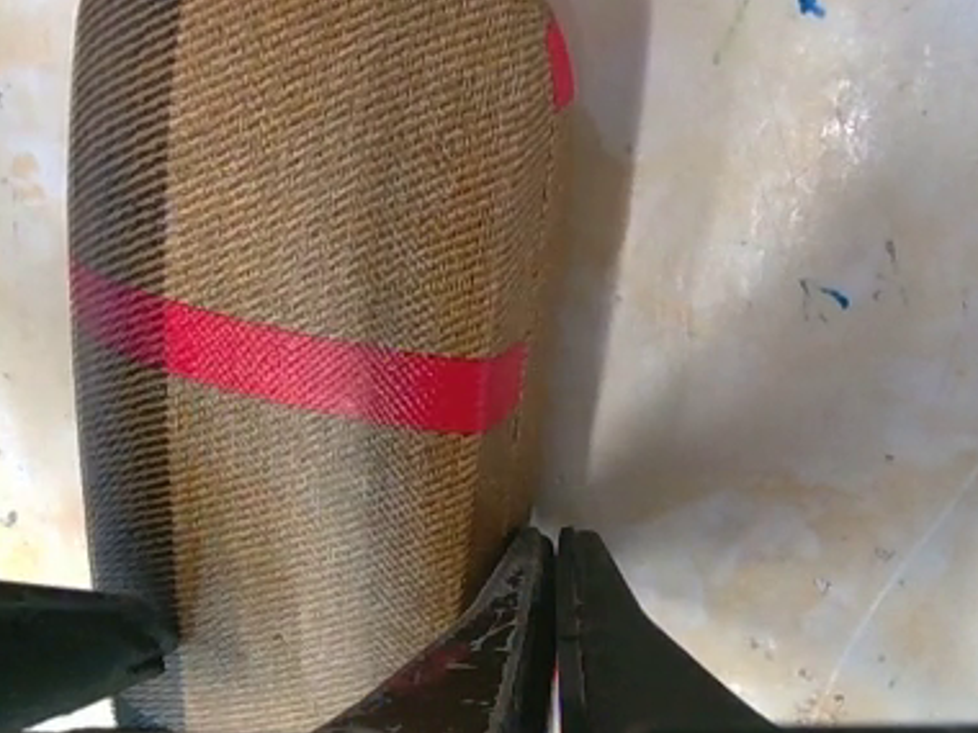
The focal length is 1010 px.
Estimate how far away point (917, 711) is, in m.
0.139
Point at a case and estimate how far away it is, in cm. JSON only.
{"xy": [304, 248], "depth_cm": 11.0}
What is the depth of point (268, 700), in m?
0.138
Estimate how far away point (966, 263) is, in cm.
11.7
